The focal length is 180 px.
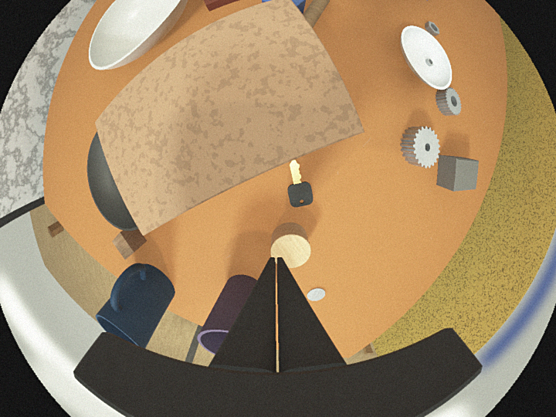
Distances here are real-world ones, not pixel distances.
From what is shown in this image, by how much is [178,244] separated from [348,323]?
0.927 feet

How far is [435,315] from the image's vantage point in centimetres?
25.6

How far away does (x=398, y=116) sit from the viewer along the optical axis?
0.144m

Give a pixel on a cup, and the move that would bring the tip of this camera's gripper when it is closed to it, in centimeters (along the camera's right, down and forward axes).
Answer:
[225,311], offset (-4.6, 5.0, 0.1)

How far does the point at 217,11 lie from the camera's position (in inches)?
4.10

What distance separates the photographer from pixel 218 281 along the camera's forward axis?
212mm

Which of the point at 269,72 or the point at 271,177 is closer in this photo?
the point at 269,72

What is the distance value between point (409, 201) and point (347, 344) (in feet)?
0.970

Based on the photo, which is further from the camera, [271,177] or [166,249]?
[166,249]

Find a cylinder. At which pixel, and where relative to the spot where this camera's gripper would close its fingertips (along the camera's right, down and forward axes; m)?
(290, 244), offset (0.013, -0.012, 0.019)

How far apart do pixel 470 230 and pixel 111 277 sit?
2766 mm

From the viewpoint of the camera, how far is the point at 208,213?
0.593 ft

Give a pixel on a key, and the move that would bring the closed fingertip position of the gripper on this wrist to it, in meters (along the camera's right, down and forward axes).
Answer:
(299, 188), offset (0.021, -0.062, 0.027)

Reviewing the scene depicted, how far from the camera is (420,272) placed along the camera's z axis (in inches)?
8.43

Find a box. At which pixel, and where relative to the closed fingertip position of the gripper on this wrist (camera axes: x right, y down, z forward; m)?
(223, 111), offset (-0.020, -0.083, -0.078)

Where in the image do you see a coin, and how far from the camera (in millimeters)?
(316, 293), 215 millimeters

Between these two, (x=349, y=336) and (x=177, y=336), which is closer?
(x=349, y=336)

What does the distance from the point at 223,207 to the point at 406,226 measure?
0.215 meters

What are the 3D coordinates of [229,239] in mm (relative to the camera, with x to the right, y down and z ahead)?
(-52, 33, 190)

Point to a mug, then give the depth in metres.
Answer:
[137, 303], 0.147 metres

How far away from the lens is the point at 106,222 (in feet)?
0.612

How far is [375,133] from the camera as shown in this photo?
0.152 m

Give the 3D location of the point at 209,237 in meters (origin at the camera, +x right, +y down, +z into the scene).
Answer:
(-0.075, 0.032, 0.190)
